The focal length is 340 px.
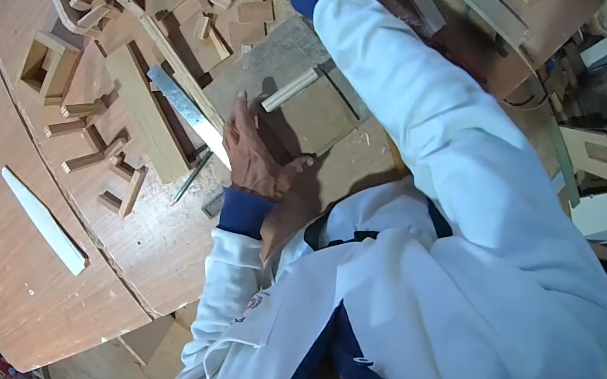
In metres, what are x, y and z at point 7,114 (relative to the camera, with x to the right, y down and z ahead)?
(-0.650, -0.159, 0.521)

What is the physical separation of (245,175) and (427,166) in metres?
0.240

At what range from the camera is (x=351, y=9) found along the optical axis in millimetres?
323

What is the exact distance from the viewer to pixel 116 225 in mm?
570

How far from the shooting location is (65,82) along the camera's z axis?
0.490 metres

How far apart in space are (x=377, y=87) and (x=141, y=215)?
1.523 feet

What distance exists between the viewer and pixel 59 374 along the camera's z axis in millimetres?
1652

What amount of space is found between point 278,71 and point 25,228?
0.667m

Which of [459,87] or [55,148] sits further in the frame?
[55,148]

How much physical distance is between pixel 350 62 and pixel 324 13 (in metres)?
0.061

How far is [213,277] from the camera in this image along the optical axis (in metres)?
0.430

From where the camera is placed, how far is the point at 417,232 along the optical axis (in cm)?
43.4

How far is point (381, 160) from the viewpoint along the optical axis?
1.750 feet

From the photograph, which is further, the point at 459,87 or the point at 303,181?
the point at 303,181

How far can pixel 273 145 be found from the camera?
474mm

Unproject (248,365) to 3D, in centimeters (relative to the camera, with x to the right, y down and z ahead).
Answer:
(-3.8, 14.3, 24.4)

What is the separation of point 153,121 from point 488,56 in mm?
576

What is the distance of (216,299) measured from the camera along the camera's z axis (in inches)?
15.89

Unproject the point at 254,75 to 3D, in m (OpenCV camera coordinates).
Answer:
(-0.068, -0.164, 0.461)

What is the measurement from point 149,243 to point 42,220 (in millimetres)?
280
